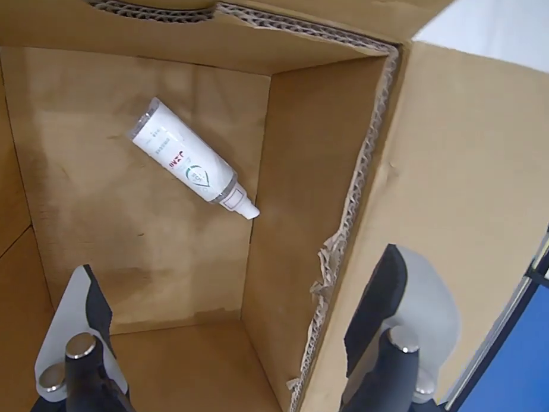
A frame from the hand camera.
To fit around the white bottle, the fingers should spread 3.8 cm.
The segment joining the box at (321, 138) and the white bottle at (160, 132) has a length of 12.4 cm.
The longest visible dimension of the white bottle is 13.6 cm.
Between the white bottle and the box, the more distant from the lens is the white bottle.
